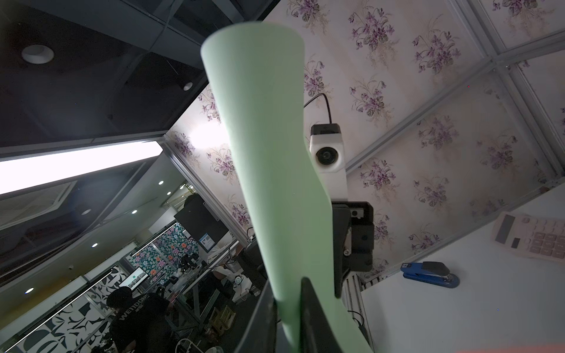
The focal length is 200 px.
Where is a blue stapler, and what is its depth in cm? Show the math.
Position in the image: (430, 272)
Endpoints: (428, 283), (433, 261)
Span in the image = sqrt((433 - 428)^2 + (283 - 261)^2) = 23 px
True span ≈ 6.6 cm
Distance from the camera = focal length * true span / span in the image = 200 * 6.6 / 23 = 57.4 cm
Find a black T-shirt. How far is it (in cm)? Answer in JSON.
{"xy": [142, 314], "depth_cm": 225.2}
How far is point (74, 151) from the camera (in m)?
0.506
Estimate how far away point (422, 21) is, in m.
0.599
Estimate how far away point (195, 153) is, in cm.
81.2
